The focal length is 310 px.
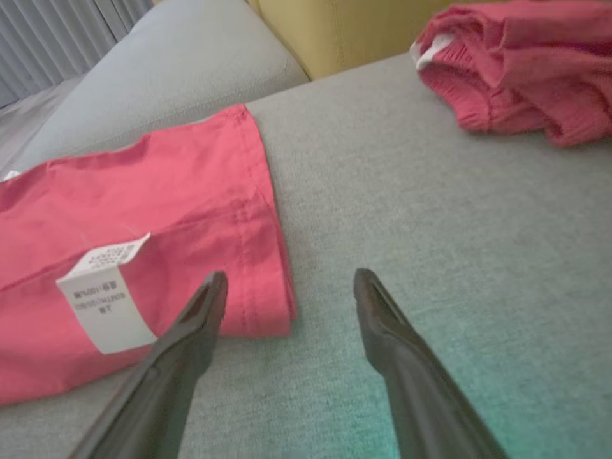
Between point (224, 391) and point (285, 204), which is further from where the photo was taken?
point (285, 204)

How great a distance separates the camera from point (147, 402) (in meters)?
0.06

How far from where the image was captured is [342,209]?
0.572 feet

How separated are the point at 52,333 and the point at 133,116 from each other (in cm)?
47.9

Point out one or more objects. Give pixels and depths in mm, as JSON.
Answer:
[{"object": "red garment", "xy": [567, 71], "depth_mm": 151}, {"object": "yellow backrest", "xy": [324, 32], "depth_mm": 471}]

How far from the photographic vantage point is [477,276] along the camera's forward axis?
13.3 cm

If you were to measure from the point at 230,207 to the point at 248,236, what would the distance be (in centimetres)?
1.8

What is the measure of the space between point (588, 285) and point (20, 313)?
25.3 centimetres

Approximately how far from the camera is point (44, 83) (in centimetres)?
312.3

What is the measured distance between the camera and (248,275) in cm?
13.3

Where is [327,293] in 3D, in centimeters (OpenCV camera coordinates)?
(0.9, 2.9, 14.0)

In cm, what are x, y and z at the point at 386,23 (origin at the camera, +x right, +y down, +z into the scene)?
(10.6, -27.3, 44.1)

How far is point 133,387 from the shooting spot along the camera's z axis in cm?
6.1

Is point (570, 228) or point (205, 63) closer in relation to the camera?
point (570, 228)

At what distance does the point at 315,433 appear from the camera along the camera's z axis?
104 millimetres

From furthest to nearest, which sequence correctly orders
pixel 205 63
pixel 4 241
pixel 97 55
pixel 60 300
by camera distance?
pixel 97 55 > pixel 205 63 > pixel 4 241 > pixel 60 300

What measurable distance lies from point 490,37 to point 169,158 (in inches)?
8.94

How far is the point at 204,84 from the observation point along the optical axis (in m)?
0.53
